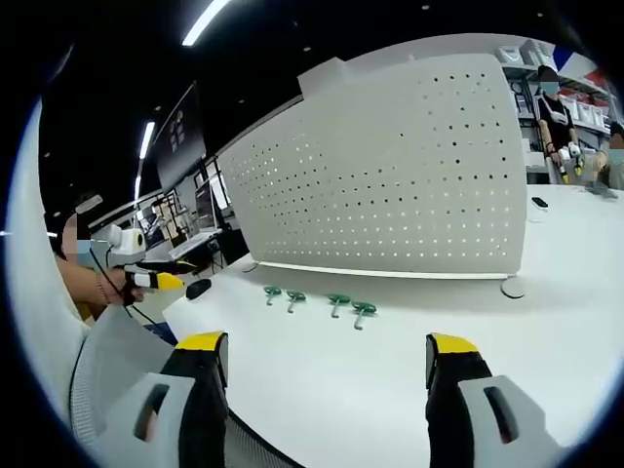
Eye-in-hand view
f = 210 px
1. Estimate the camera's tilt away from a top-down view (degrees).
73
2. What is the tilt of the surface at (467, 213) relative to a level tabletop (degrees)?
90
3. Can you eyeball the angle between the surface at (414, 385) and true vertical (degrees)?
90
